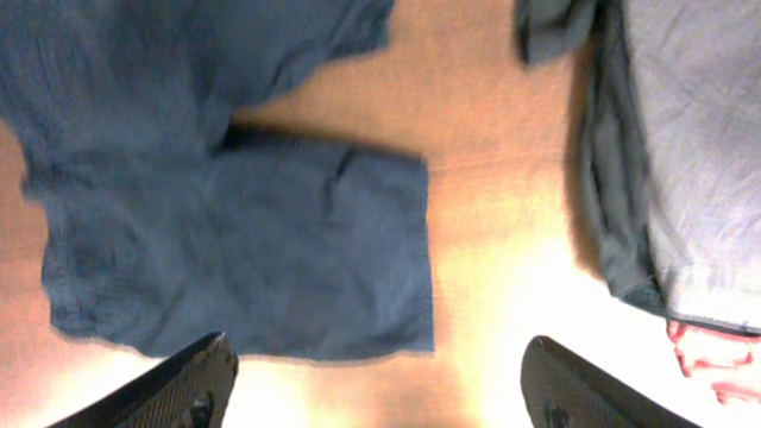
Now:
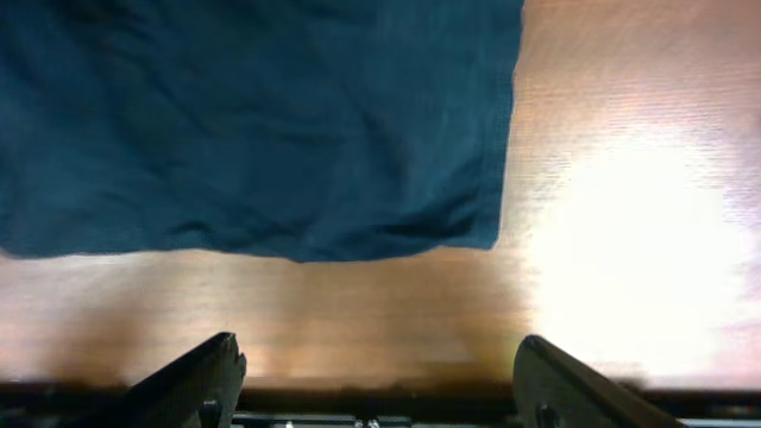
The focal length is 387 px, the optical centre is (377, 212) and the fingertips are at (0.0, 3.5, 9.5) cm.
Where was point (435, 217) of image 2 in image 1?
[397, 331]
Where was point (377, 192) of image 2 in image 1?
[363, 314]
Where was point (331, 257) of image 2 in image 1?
[337, 361]
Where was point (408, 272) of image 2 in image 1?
[385, 378]
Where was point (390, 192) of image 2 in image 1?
[369, 315]
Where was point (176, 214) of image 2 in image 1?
[246, 329]
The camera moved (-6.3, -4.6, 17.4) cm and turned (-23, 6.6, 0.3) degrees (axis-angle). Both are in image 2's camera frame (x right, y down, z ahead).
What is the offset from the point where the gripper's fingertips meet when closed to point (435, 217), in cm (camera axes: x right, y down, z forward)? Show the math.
Match in image 1: (397, 331)
Lens distortion: small
Without the rotation = (397, 331) rotated by (23, -6.6, -0.3) degrees = (352, 172)
Disparity in x = 352 - 435 = -83 px
Pixels from centre = 352 - 377 = -25 px
Depth = (focal length × move right - pixels from centre × move ahead) / disparity = (387 × (-6.3) - (-25) × 17.4) / (-83) = (-2438.1 - (-435)) / (-83) = -2003.1 / (-83) = 24.1 cm
Right of the camera = (x - centre x) × depth / focal length = (435 - 377) × 24.1 / 387 = 3.6 cm
Down from the camera = (y - centre y) × depth / focal length = (217 - 212) × 24.1 / 387 = 0.3 cm
From the fingertips = (right, down, depth) - fingertips = (3.6, 0.3, 24.1) - (0.0, 3.5, 9.5) = (3.6, -3.2, 14.6) cm
Would closing now pinch that exact spot? no
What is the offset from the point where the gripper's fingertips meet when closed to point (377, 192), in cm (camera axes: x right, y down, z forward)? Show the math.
Match in image 1: (363, 314)
Lens distortion: small
Without the rotation = (363, 314) rotated by (23, -6.6, -0.3) degrees = (318, 156)
Disparity in x = 318 - 377 = -59 px
Pixels from centre = 318 - 377 = -59 px
Depth = (focal length × move right - pixels from centre × move ahead) / disparity = (387 × (-6.3) - (-59) × 17.4) / (-59) = (-2438.1 - (-1026.6)) / (-59) = -1411.5 / (-59) = 23.9 cm
Right of the camera = (x - centre x) × depth / focal length = (377 - 377) × 23.9 / 387 = 0.0 cm
Down from the camera = (y - centre y) × depth / focal length = (192 - 212) × 23.9 / 387 = -1.2 cm
From the fingertips = (right, down, depth) - fingertips = (0.0, -1.2, 23.9) - (0.0, 3.5, 9.5) = (0.0, -4.7, 14.4) cm
Would closing now pinch that exact spot? no
